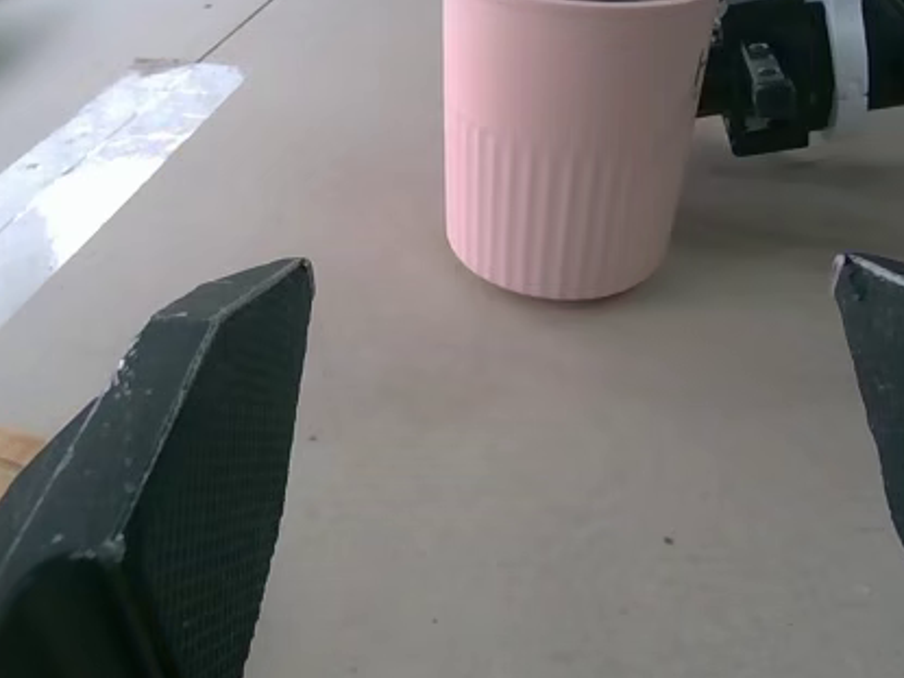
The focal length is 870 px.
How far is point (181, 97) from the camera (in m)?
0.393
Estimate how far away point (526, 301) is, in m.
0.274
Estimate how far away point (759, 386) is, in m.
0.245
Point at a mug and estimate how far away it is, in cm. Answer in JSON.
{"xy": [576, 33], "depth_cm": 21.8}
